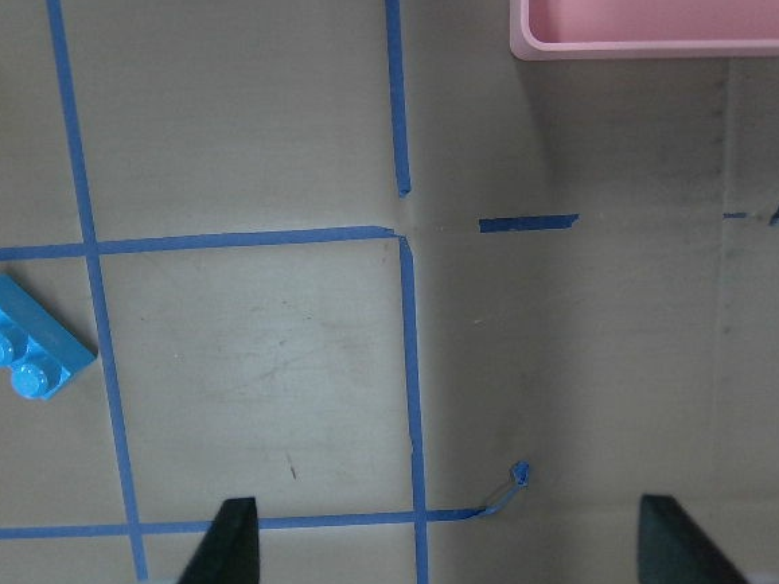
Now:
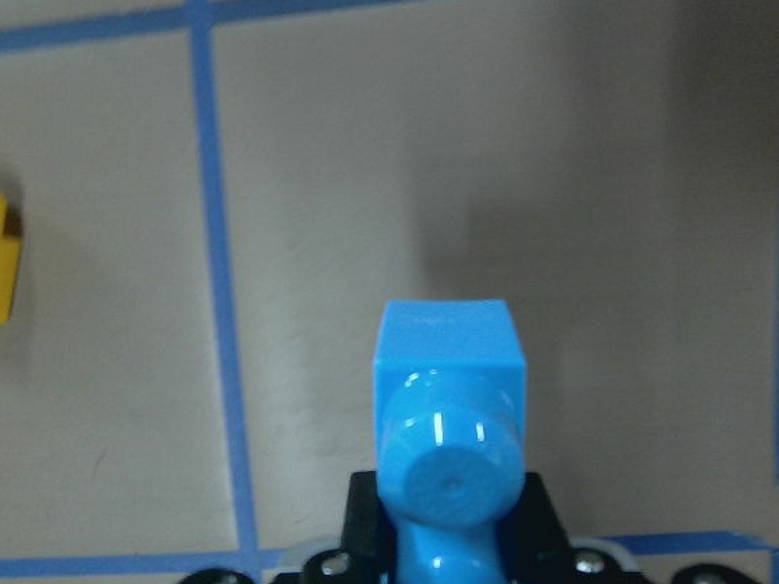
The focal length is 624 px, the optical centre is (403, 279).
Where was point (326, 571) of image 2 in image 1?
on the gripper
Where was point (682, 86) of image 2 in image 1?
out of view
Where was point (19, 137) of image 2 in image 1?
out of view
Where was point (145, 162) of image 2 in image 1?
out of view
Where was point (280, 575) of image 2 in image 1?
on the gripper
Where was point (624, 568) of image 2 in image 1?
on the gripper
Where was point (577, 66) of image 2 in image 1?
out of view
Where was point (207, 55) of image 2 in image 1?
out of view
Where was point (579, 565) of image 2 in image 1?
on the gripper
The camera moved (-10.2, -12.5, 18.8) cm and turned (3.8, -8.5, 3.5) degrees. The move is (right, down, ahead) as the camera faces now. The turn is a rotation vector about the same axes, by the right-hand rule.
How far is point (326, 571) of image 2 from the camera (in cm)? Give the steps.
Match in image 1: it moves with the camera, so can't triangulate
Depth by eye ≈ 10.9 cm
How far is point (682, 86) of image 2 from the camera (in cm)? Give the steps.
Match in image 1: out of view, so can't triangulate
Depth by eye ≈ 26.0 cm
